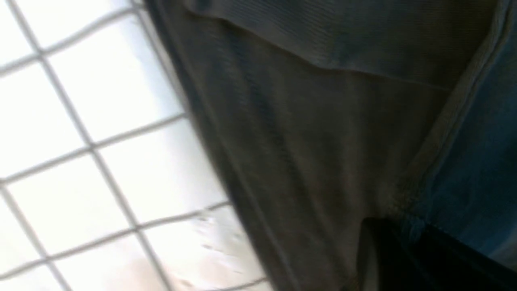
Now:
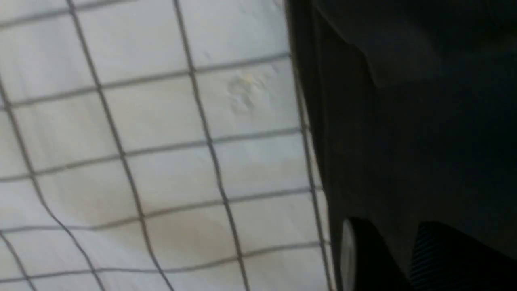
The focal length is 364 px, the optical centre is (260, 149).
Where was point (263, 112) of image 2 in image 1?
out of view
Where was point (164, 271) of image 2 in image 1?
out of view
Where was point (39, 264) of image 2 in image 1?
out of view
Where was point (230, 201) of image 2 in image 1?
out of view
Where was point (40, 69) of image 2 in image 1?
out of view
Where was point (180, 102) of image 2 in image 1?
out of view
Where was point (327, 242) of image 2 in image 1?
out of view
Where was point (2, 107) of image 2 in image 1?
out of view
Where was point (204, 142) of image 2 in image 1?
out of view
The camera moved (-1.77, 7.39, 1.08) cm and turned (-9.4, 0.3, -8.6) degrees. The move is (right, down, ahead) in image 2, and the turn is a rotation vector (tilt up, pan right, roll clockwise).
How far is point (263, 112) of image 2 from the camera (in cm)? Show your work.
Match in image 1: out of view, so can't triangulate
Depth ≈ 17.3 cm
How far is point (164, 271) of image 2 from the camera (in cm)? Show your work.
Match in image 1: out of view, so can't triangulate
Depth ≈ 22.4 cm
